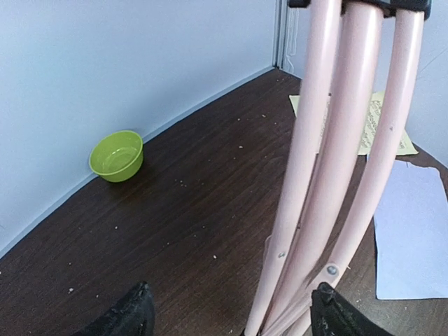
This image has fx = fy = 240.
Should a centred tool travel away from or towards the left side of the frame to grab the lime-green bowl @ (115,160)?
towards
Is the lime-green bowl @ (115,160) closer to the image's left edge than to its right edge?
yes
